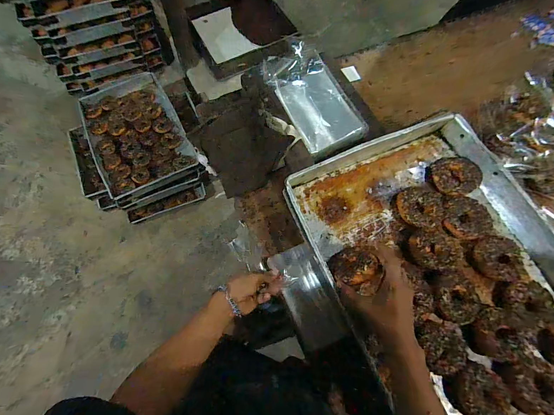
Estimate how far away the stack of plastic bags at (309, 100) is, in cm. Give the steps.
Edges: (291, 43), (359, 142)
True size: about 27.8 cm
Size in the image = sqrt((359 - 291)^2 + (142 - 43)^2) = 120 px
Focal length: about 270 px
Distance = focal length * true size / size in the image = 270 * 27.8 / 120 = 62.5 cm
